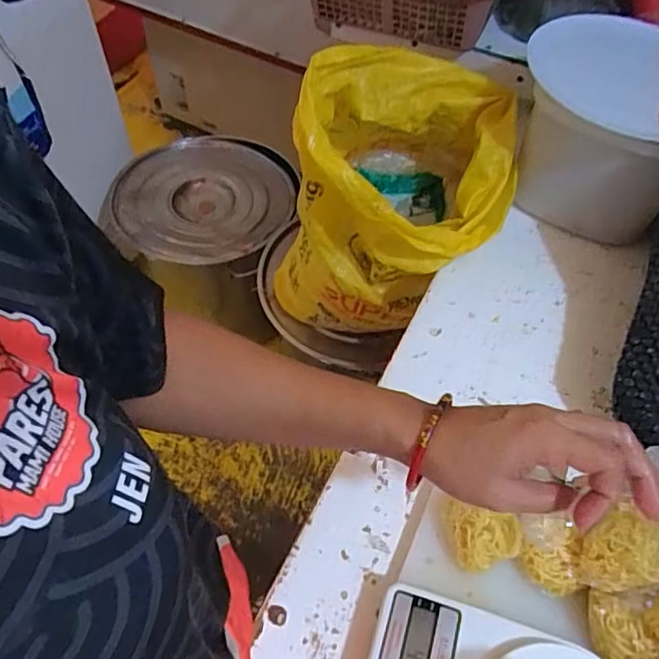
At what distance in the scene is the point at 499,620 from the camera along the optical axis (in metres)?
0.463

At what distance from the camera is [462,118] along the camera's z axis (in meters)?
0.759

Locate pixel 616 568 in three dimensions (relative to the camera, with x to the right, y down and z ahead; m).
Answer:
(0.229, 0.191, 0.454)

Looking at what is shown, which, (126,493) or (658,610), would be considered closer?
(126,493)

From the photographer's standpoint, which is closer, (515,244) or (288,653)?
(288,653)

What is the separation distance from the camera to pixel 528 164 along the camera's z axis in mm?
744

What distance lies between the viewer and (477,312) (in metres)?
0.692

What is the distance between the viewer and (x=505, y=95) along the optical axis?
2.460 feet

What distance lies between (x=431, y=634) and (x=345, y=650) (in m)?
0.079

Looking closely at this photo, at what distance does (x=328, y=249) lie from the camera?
2.525ft

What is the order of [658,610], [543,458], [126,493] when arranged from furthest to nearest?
[658,610] → [543,458] → [126,493]

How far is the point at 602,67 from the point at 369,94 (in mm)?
338

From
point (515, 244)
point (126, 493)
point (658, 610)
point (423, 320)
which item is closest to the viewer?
point (126, 493)

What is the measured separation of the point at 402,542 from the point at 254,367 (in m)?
0.261

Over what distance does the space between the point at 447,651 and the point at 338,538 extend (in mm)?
134

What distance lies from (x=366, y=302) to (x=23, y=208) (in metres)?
0.659

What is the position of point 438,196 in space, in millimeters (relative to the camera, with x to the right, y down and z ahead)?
(167, -203, 871)

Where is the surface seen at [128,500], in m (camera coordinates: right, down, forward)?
(-0.071, 0.061, 0.202)

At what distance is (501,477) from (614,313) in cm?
46.0

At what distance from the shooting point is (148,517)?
8.06 inches

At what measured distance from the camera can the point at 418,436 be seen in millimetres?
346

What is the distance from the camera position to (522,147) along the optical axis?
2.394 ft

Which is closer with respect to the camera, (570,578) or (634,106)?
(570,578)
